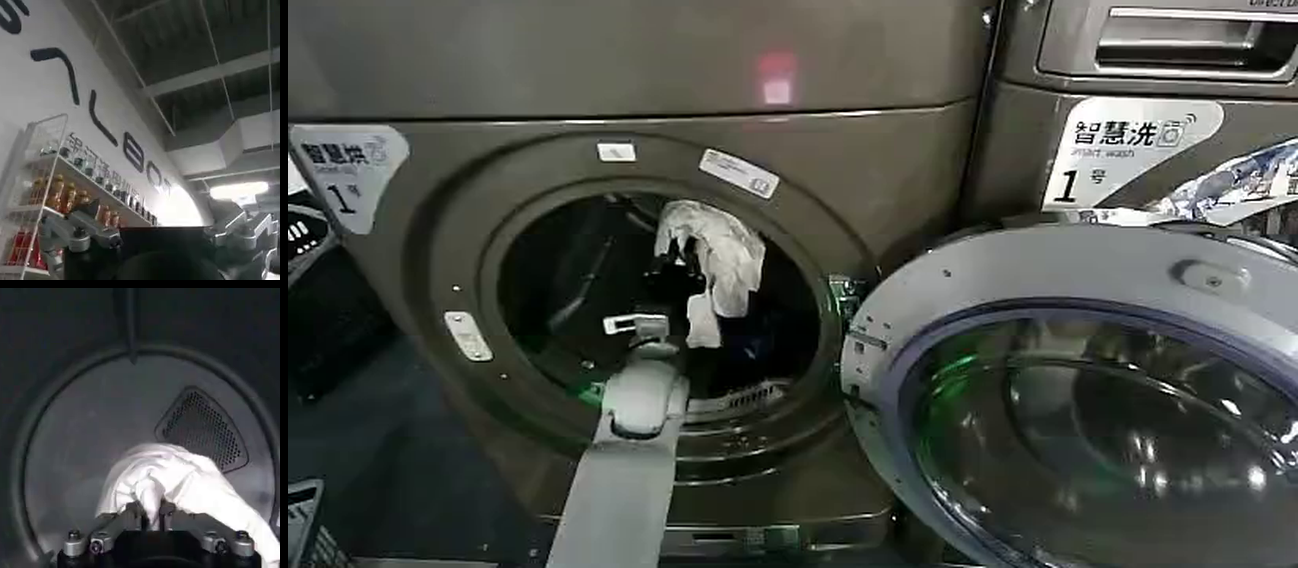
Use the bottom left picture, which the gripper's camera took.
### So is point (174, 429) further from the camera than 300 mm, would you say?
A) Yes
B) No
A)

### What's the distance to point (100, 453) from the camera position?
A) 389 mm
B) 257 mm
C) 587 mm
C)

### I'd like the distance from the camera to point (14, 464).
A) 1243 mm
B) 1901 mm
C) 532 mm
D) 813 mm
C)

